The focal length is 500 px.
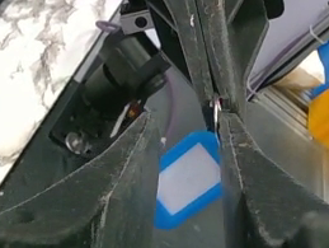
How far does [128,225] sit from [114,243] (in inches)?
0.46

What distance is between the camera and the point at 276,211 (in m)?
0.078

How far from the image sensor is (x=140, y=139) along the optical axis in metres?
0.122

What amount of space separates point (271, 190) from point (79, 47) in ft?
2.234

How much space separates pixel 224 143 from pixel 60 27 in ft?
2.165

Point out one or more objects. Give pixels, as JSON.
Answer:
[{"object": "keyring", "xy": [188, 177]}]

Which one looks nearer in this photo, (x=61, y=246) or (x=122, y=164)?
(x=61, y=246)

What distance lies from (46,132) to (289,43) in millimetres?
489

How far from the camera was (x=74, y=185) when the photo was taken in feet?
0.310

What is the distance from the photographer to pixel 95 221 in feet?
0.247

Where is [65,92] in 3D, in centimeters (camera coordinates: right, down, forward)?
(-13.1, -4.4, 67.9)

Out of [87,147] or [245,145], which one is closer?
[245,145]

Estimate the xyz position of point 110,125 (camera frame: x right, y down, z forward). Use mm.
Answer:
(-71, 0, 687)

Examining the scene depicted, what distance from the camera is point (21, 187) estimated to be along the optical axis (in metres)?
0.568

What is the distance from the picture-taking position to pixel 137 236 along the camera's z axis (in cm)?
10.6

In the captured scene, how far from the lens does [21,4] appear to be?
0.715m

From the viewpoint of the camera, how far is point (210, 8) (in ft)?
0.557

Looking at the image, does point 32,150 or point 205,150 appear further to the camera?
point 32,150
